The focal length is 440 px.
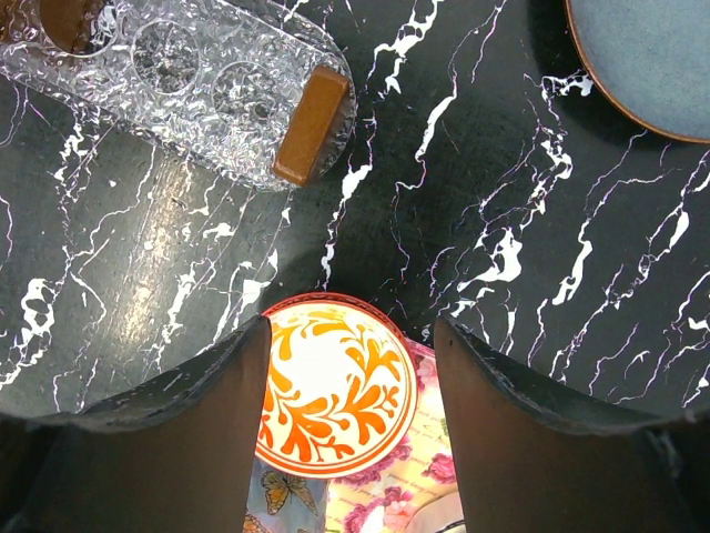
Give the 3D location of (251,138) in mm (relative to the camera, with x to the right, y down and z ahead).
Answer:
(-57, -70, 230)

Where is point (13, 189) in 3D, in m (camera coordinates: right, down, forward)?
(-0.244, -0.058, 0.303)

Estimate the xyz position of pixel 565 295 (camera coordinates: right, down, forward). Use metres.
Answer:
(0.155, 0.019, 0.326)

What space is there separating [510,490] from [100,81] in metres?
0.26

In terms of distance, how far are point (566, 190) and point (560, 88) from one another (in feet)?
0.23

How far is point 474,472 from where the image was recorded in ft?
0.33

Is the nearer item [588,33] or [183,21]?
[183,21]

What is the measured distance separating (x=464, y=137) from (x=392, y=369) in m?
0.17

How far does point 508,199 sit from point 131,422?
0.29m

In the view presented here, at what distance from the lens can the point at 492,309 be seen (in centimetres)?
32.7

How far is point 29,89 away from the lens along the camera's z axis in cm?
29.0

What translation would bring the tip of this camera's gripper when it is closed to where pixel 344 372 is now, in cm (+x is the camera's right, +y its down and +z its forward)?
(-0.9, 5.1, 15.4)

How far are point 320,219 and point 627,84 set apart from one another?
221mm

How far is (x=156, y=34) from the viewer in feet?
0.72

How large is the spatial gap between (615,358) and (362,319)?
0.22 m

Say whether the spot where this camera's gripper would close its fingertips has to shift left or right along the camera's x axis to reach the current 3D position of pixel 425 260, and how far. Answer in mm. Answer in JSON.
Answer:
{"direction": "right", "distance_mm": 50}

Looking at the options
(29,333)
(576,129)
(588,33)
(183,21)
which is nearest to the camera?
(183,21)

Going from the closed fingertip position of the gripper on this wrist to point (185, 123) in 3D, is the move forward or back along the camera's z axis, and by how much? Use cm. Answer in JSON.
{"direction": "forward", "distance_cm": 7.9}

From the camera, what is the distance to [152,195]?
0.30 m

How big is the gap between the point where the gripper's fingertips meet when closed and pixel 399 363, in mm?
126

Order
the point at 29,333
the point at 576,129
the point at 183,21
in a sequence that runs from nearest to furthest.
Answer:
the point at 183,21, the point at 576,129, the point at 29,333

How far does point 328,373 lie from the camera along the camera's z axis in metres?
0.30

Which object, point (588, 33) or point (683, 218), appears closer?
point (588, 33)

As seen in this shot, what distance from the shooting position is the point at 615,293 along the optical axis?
326 millimetres

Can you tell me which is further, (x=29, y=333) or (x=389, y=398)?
(x=29, y=333)

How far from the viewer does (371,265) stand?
31.8cm

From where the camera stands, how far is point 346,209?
310 mm
